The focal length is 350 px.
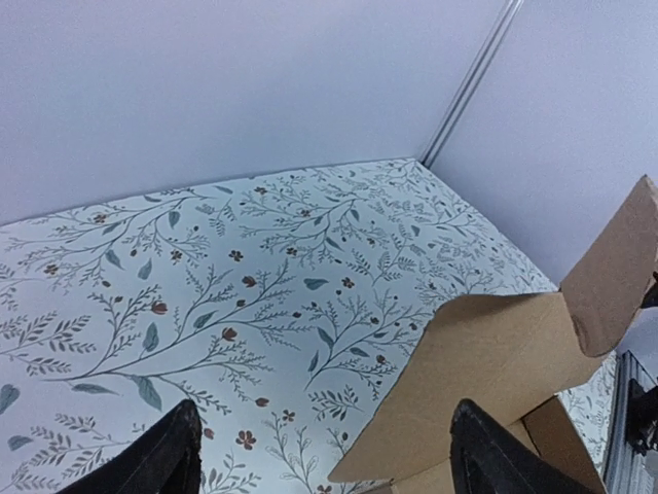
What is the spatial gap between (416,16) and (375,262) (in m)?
0.422

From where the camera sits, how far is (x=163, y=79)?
331 millimetres

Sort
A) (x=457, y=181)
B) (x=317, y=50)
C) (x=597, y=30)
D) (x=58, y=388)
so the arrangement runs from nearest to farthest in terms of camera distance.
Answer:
1. (x=58, y=388)
2. (x=317, y=50)
3. (x=597, y=30)
4. (x=457, y=181)

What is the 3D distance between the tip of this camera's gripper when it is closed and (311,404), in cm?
23.1

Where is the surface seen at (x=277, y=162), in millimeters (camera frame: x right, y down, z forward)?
(-79, -129, 557)

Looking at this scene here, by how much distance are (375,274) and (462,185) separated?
1.701ft

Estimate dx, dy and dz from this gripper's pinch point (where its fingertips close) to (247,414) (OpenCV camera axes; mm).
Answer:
(-68, 95, 179)

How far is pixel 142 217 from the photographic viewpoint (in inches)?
15.19

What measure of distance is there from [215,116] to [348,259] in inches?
10.15

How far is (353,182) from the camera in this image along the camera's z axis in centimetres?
63.7

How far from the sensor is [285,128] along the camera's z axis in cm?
51.4

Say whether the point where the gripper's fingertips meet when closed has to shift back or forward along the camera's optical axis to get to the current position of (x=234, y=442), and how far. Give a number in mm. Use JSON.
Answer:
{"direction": "forward", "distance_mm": 157}

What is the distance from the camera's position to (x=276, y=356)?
1.069 feet

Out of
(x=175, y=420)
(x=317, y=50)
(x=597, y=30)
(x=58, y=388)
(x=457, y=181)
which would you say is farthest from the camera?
(x=457, y=181)

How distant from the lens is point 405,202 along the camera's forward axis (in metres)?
0.660

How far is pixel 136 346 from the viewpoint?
274 mm

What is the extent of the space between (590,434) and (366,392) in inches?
15.71

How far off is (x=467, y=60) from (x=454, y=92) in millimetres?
92

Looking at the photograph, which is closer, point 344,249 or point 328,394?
point 328,394

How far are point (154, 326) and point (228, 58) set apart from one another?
307 millimetres

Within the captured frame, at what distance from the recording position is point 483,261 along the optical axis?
0.614 meters

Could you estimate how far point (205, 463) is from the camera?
0.226 meters

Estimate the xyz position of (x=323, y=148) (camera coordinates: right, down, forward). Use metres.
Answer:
(-0.004, -0.166, 0.611)

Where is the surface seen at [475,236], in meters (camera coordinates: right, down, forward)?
(0.307, -0.011, 0.675)

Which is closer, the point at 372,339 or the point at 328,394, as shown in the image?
the point at 328,394

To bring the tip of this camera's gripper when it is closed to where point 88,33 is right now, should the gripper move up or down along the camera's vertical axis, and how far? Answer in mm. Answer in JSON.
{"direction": "up", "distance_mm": 248}

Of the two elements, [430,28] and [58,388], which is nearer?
[58,388]
